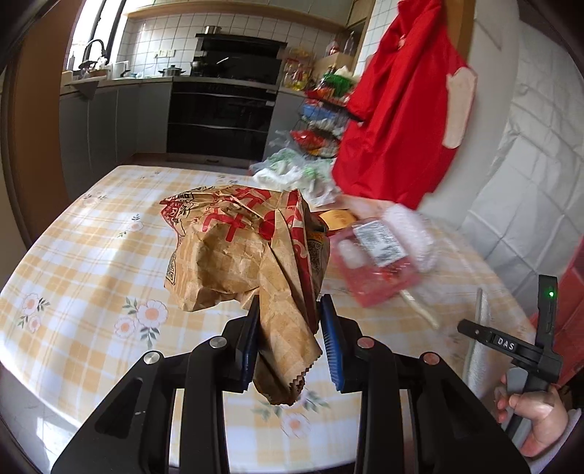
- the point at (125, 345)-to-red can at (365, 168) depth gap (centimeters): Not in frame.
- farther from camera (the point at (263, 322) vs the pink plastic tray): pink plastic tray
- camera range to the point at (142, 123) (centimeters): 145.3
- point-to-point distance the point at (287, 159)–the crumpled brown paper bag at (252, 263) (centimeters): 123.8
